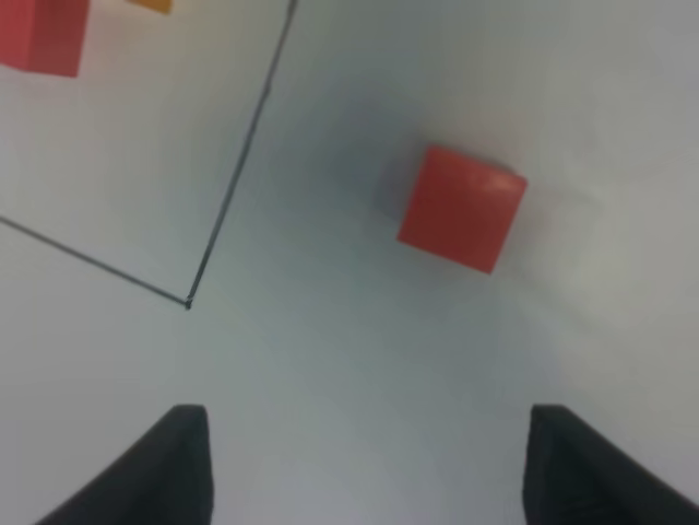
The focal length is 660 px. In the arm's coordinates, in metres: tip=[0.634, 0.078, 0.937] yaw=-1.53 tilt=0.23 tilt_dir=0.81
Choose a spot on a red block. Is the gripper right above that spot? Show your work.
Red block: pixel (464, 202)
Where the gripper would land: (422, 252)
Error right in the picture ≈ 0.017 m
Error up in the picture ≈ 0.021 m
Picture right, in the arm's axes = (cos(yaw), sin(yaw)) = (cos(-1.53), sin(-1.53)) = (0.041, -0.999)
Picture up, in the arm's axes = (-sin(yaw), cos(yaw)) = (0.999, 0.041)
Move = error right · picture right + error up · picture up = 0.017 · (0.041, -0.999) + 0.021 · (0.999, 0.041) = (0.022, -0.016) m
New position = tip + move = (0.634, 0.078) + (0.022, -0.016) = (0.656, 0.062) m
Length of the move = √(0.022² + (-0.016)²) = 0.027 m
Lined up (within 0.02 m)? 0.027 ≥ 0.02, so no
